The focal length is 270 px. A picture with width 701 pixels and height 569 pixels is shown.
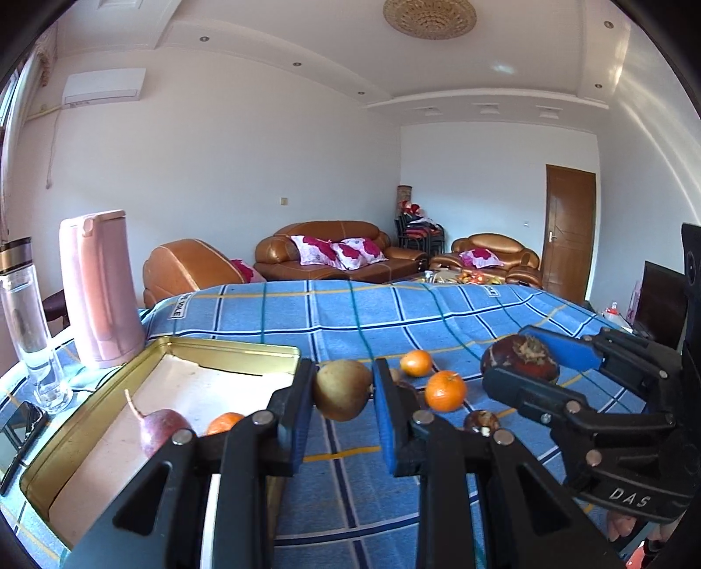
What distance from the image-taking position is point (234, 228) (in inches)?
98.07

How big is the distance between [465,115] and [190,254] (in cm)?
435.5

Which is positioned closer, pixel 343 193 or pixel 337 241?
pixel 337 241

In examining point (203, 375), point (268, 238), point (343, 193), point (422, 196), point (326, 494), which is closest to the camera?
point (326, 494)

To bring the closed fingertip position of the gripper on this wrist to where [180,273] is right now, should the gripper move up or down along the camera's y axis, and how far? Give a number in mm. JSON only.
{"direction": "up", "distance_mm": 162}

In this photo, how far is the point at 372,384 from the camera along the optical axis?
10.7 centimetres

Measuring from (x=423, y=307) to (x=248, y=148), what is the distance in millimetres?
2708

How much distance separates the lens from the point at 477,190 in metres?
3.66

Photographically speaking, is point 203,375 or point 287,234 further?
point 287,234

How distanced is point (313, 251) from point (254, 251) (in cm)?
69.2

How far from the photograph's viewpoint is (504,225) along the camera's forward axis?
351.7cm

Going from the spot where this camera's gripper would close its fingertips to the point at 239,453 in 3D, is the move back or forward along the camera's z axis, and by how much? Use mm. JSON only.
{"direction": "back", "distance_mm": 71}

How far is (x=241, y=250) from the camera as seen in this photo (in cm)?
260.8

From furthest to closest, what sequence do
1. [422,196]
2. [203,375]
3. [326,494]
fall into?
[422,196] → [203,375] → [326,494]

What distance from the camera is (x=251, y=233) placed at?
2.66 metres

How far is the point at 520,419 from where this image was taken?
8.98 inches

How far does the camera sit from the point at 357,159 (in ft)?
11.69

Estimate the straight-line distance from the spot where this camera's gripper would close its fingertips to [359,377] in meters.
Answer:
0.03

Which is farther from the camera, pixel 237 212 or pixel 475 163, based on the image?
pixel 475 163

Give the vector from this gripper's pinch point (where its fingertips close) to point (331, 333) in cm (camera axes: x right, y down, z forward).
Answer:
(-1.7, 1.8, 28.5)

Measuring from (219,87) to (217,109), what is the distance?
270 mm

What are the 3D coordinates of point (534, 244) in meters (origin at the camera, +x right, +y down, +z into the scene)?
(2.950, -0.854, 3.291)

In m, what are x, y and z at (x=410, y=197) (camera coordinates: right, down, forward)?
(1.216, -1.819, 4.438)

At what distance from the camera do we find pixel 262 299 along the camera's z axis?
1.467 ft

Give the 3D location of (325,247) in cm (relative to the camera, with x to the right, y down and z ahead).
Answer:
(-16.9, -51.9, 264.6)

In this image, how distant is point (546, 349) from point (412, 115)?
188.80 inches

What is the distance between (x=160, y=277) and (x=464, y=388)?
1672mm
